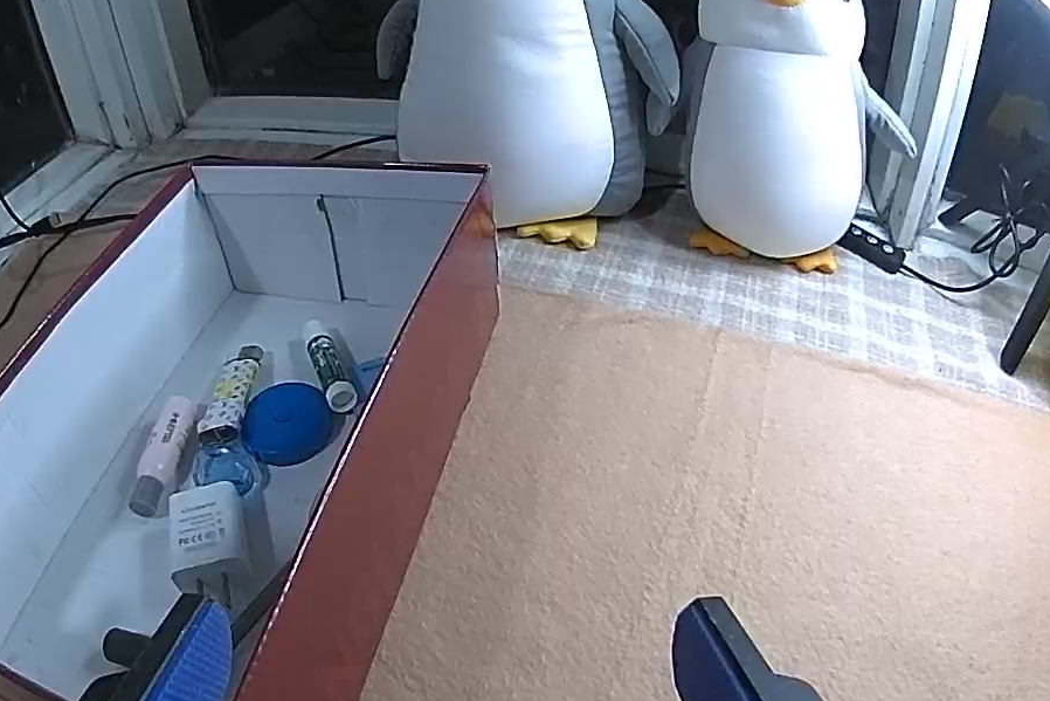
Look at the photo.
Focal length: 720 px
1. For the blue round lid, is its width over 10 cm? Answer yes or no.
no
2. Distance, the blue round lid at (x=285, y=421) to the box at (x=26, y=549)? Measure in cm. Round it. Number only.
15
